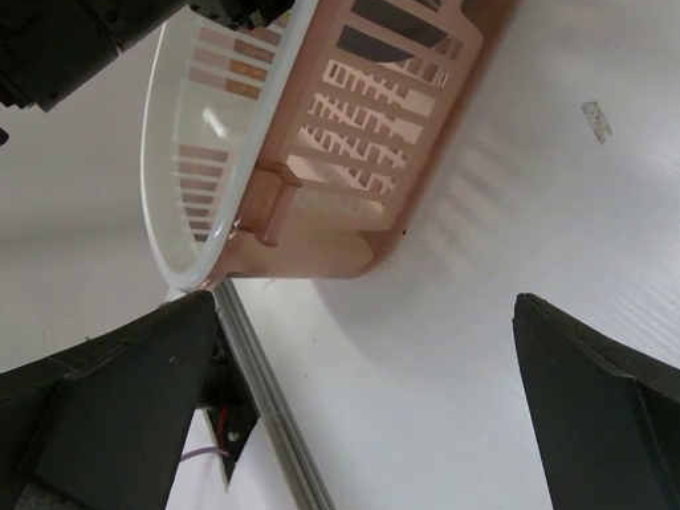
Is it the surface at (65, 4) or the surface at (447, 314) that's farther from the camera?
the surface at (447, 314)
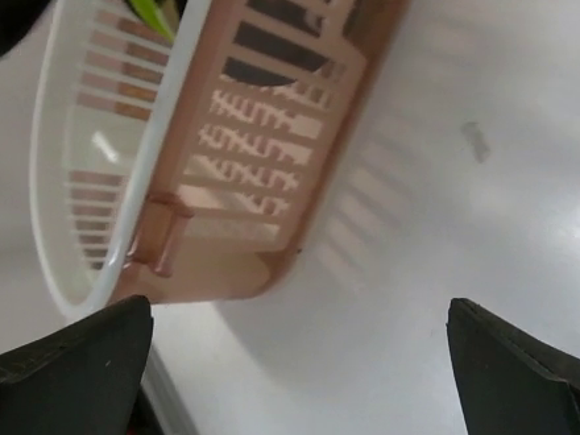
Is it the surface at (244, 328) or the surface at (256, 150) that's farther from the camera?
the surface at (244, 328)
